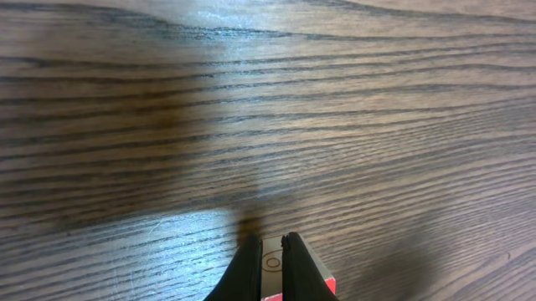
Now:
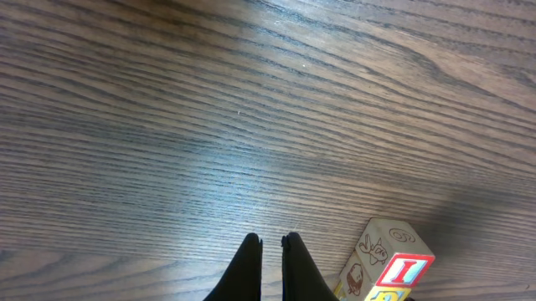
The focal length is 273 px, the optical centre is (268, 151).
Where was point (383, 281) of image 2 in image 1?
out of view
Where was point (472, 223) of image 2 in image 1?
[386, 214]
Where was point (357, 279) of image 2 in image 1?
out of view
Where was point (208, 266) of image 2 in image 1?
out of view
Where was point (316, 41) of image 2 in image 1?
out of view
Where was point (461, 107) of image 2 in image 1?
[250, 66]
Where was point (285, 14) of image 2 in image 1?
out of view
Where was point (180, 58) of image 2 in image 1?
out of view
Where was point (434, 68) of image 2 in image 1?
[157, 22]
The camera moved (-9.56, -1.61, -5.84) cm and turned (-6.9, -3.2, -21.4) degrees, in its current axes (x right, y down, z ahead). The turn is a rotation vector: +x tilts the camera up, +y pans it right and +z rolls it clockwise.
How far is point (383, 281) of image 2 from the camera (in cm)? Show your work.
In image 1: out of view, so can't triangulate
Estimated depth ≈ 16.8 cm
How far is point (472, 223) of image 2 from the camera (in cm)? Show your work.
In image 1: (386, 214)
Lens distortion: small
With the camera's turn undone = (386, 214) rotated by (6.9, 3.2, 21.4) degrees = (375, 223)
Parallax in x = 375 − 472 = -97 px
Pixels from centre = 375 − 268 = 107 px
Depth = (focal length × move right − pixels from centre × move ahead) ÷ parallax = (273 × (-9.56) − 107 × (-5.84)) ÷ (-97) = (-2609.88 − (-624.88)) ÷ (-97) = -1985 ÷ (-97) = 20.5 cm
